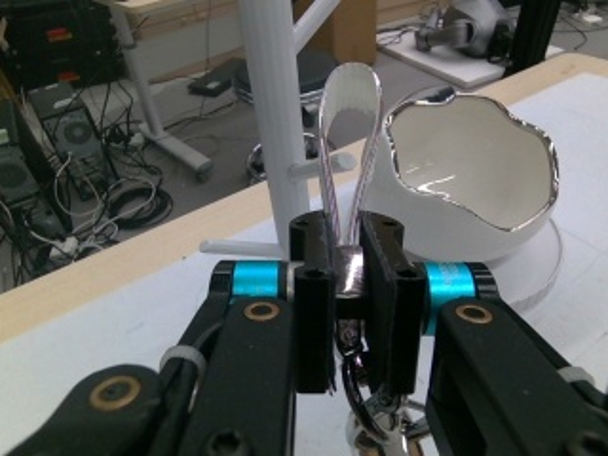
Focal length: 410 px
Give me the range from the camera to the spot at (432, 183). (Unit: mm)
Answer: 341 millimetres
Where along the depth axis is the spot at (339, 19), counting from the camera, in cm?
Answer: 218 centimetres
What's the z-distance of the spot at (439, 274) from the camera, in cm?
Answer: 8 centimetres
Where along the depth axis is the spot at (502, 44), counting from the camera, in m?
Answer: 2.23 metres
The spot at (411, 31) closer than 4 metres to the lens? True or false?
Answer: True
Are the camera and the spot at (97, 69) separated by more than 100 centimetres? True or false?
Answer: True
